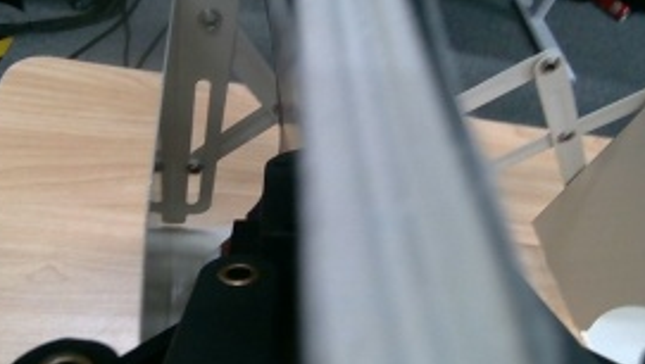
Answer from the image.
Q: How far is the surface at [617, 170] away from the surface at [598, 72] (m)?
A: about 1.749 m
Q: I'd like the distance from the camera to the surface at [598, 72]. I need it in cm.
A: about 181.4 cm
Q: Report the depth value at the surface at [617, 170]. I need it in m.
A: about 0.288 m
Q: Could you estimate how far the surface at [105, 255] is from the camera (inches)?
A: about 11.3 in
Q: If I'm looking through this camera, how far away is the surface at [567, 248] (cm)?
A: about 32.2 cm
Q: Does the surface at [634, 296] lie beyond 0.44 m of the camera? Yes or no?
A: no
